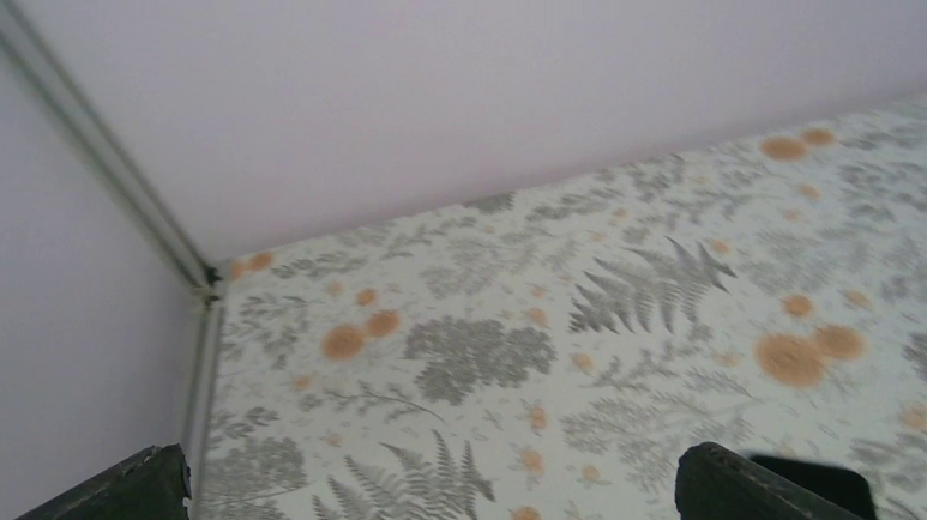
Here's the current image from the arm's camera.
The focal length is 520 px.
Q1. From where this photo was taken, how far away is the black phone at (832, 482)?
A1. 334 mm

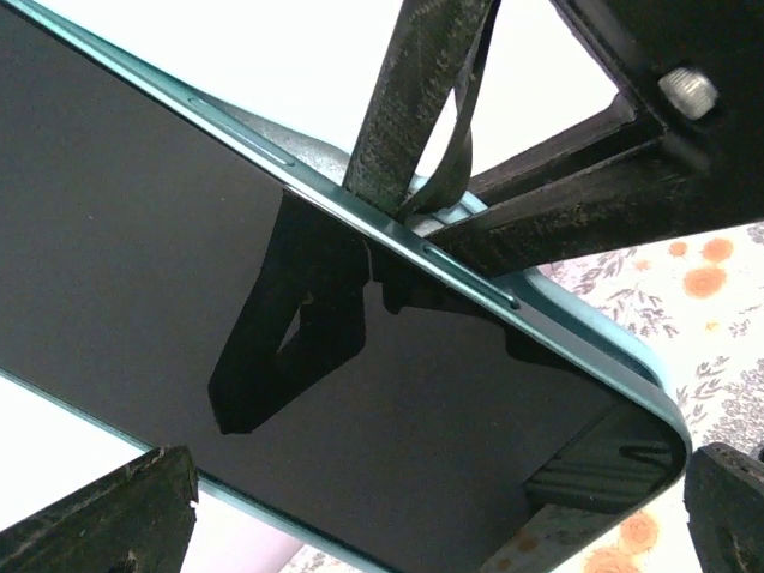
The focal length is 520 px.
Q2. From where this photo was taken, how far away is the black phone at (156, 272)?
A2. 86 mm

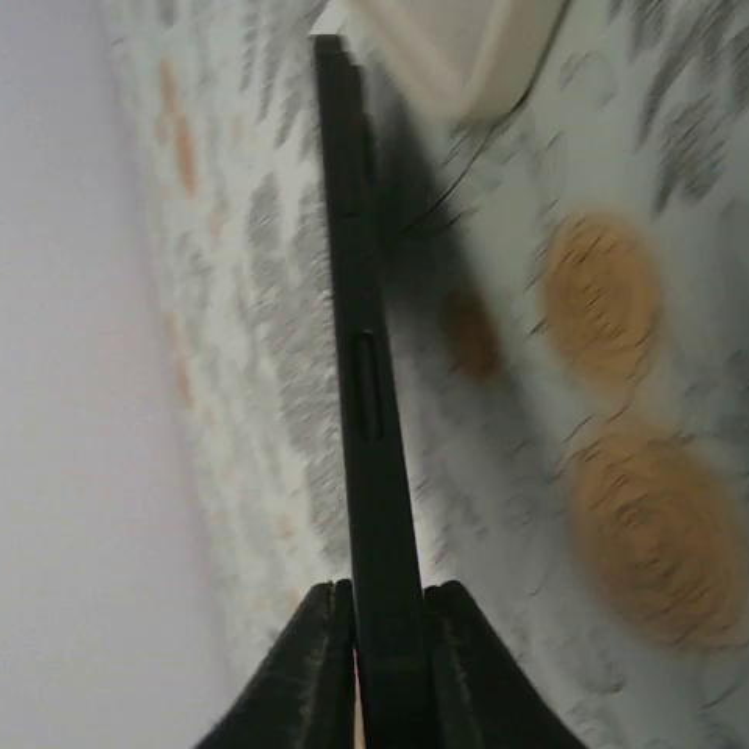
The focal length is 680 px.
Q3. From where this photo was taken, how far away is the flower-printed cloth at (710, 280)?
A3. 92 mm

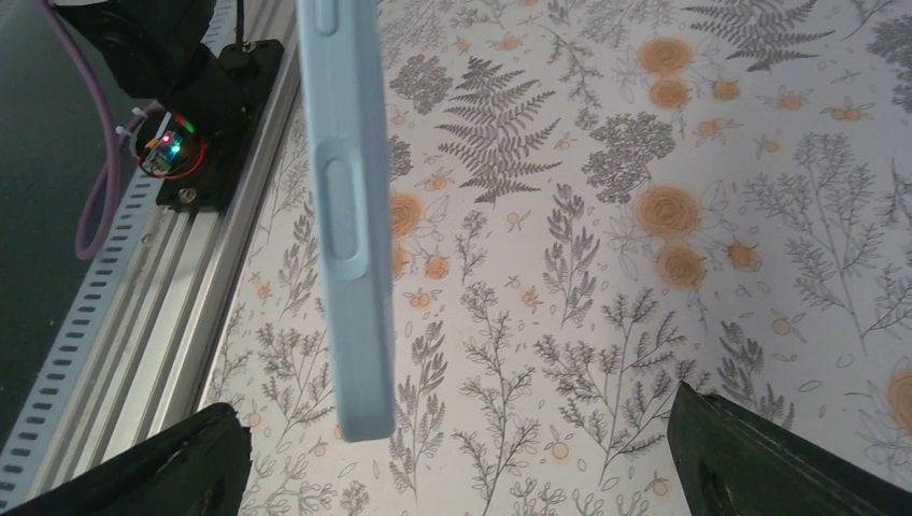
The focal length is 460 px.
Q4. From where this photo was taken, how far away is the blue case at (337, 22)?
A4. 83 mm

